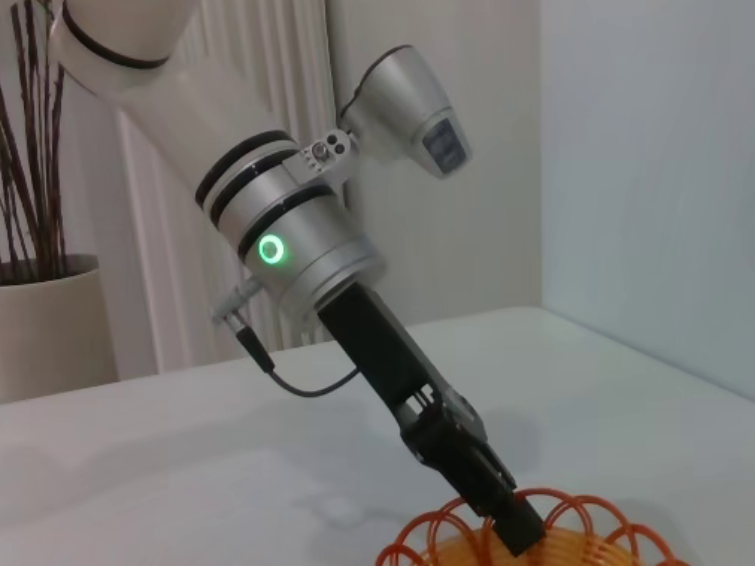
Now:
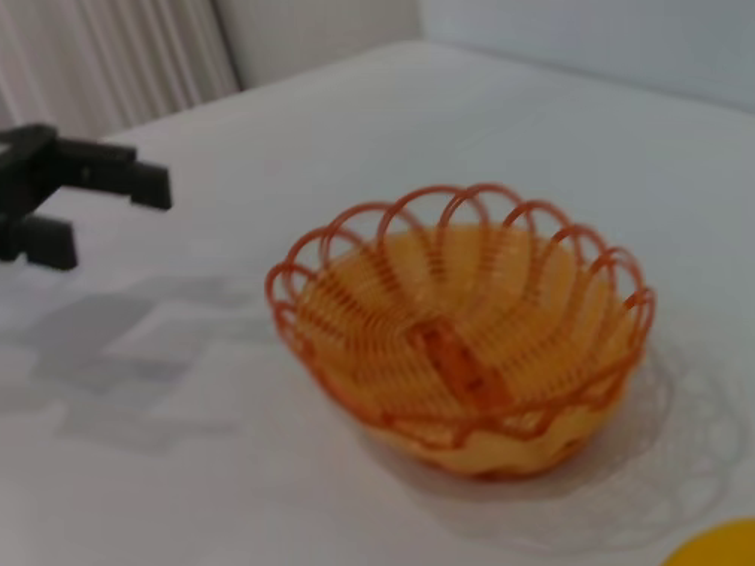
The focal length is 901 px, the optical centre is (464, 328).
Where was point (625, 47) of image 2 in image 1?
[736, 359]
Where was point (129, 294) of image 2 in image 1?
[240, 531]
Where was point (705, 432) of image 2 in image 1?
out of view
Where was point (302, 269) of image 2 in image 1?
[408, 552]
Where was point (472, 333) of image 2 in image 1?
out of view
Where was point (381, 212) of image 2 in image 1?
hidden
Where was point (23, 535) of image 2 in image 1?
out of view
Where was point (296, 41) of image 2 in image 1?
[420, 272]
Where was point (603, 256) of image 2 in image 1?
out of view
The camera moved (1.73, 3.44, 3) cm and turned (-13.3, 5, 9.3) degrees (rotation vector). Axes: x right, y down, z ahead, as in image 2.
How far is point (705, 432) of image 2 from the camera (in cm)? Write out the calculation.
Same point in image 1: out of view, so can't triangulate
Depth by eye ≈ 30.3 cm
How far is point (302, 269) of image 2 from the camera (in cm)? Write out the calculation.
Same point in image 1: (408, 552)
Lens distortion: small
Without the rotation = (408, 552) rotated by (13.3, -5, -9.3) degrees = (351, 352)
Shift in y = 352 - 269 = 83 px
Pixels from centre = 352 - 328 = 24 px
Depth = (focal length * move down - pixels from centre * move ahead) / shift = (901 * 3.44 - 24 * 3) / 83 = (3099.44 - 72) / 83 = 3027.44 / 83 = 36.5 cm
